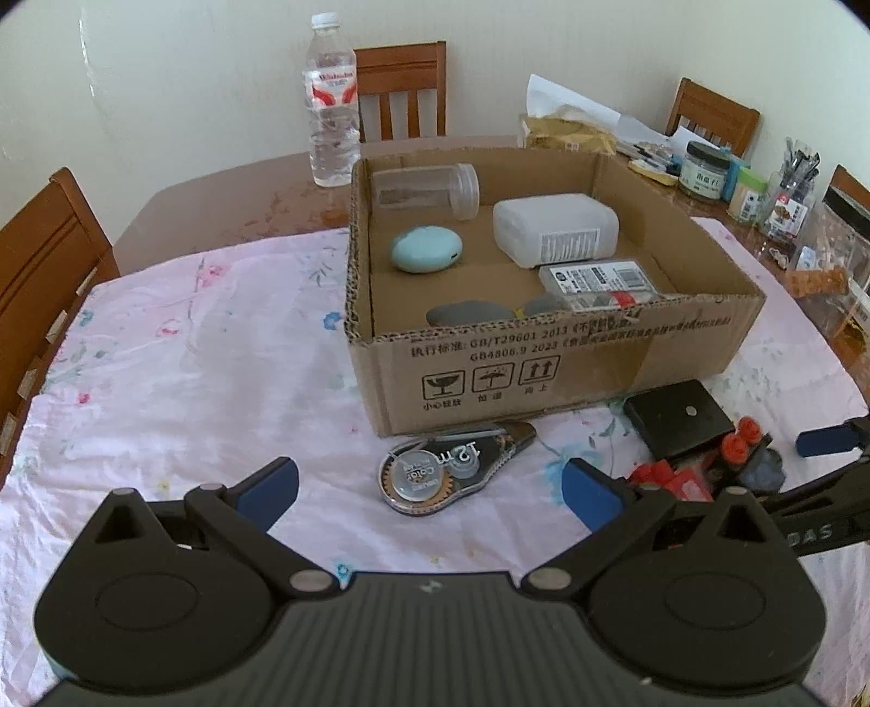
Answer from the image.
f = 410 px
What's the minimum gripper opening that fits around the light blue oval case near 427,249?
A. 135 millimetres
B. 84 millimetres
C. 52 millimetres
C. 52 millimetres
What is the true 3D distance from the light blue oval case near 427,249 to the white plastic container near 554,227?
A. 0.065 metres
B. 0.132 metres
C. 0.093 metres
C. 0.093 metres
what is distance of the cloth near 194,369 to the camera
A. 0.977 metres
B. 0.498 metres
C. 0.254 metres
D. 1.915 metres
C. 0.254 metres
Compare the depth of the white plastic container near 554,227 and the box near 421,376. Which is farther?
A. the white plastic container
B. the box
A. the white plastic container
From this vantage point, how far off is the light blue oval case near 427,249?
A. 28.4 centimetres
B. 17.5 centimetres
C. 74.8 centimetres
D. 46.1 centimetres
A. 28.4 centimetres
